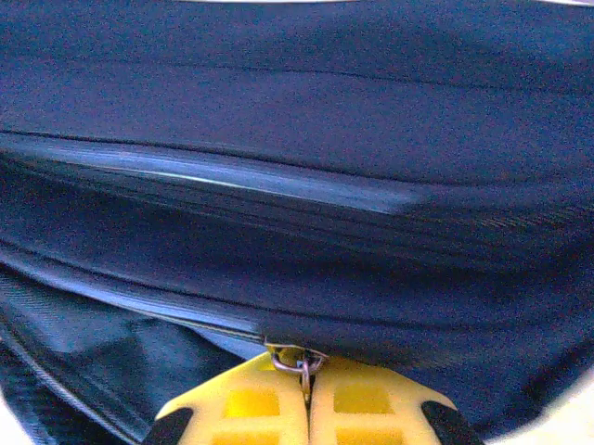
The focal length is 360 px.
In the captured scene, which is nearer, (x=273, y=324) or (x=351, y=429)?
(x=351, y=429)

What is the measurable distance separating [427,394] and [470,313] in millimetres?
29

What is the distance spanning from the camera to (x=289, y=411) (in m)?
0.06

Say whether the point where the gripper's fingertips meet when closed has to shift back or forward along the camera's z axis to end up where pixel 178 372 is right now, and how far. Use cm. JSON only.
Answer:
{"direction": "forward", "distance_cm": 2.9}

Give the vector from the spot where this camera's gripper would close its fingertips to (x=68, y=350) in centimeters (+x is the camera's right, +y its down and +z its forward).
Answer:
(-8.0, 0.7, 2.8)

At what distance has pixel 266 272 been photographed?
0.09 m

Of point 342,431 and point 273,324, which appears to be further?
point 273,324

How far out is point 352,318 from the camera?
8.4 cm

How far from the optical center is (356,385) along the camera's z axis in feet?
0.23

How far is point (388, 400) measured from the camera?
66mm

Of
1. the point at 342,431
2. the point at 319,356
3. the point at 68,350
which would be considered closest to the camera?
the point at 342,431

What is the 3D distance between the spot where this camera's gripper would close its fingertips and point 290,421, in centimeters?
3.4

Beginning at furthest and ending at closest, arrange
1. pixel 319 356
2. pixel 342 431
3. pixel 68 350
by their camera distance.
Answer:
pixel 68 350, pixel 319 356, pixel 342 431

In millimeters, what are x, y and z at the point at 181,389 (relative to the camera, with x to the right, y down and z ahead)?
(-40, 57, 122)

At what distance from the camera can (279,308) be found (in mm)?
86

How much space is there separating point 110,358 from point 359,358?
0.293 ft

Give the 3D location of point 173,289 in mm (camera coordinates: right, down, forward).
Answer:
(-33, 17, 93)

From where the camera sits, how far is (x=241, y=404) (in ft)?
0.23

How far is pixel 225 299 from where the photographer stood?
0.09 metres

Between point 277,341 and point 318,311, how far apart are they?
1.2 centimetres

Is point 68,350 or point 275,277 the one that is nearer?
point 275,277

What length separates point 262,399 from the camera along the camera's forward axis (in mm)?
70

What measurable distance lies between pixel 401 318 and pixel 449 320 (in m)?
0.01

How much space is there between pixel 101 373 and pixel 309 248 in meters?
0.09

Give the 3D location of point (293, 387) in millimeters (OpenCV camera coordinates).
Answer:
(-1, 32, 69)
